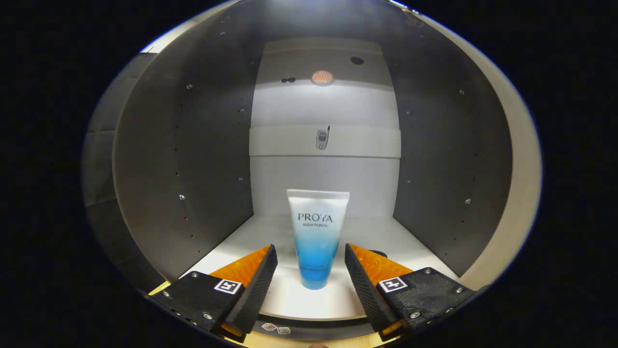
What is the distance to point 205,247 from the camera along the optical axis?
168 millimetres

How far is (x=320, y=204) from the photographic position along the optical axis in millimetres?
111

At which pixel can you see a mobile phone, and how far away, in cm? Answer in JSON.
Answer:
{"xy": [321, 138], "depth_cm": 30.9}

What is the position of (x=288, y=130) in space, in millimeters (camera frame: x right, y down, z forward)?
(-51, -118, 311)

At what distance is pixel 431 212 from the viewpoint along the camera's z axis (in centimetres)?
19.0

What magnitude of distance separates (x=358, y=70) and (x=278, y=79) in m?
0.198

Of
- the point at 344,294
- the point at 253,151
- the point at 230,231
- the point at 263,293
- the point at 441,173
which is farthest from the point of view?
the point at 253,151

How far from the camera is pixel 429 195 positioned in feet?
0.658

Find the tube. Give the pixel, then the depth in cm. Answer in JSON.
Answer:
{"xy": [317, 237], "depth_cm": 11.6}

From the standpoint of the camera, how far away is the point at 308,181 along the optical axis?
1.056 ft

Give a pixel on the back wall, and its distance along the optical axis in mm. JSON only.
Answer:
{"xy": [323, 179], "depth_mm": 320}

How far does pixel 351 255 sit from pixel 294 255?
4.62 inches

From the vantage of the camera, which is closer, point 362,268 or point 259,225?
point 362,268

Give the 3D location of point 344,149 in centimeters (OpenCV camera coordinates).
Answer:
(6.2, -7.1, 30.9)

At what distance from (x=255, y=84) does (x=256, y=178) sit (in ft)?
0.875

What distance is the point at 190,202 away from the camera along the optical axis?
0.508 ft

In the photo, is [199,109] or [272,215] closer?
[199,109]

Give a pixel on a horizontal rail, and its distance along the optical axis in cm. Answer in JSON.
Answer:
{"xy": [367, 141], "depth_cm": 30.5}

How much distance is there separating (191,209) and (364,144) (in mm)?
325

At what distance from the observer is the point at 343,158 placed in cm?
31.2

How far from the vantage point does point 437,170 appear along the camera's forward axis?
0.180 metres

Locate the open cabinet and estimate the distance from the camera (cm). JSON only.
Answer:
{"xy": [193, 159], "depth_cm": 16.1}
